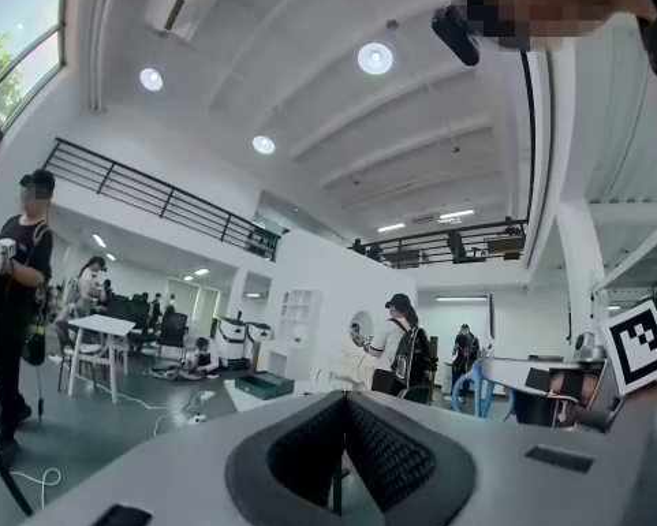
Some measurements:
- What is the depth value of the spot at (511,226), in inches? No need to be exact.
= 152
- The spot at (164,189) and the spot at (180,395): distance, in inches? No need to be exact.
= 166
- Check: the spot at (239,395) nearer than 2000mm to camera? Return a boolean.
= true
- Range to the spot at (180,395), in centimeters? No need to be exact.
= 196
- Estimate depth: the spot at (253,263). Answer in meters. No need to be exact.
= 5.11
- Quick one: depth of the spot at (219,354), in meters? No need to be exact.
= 3.13
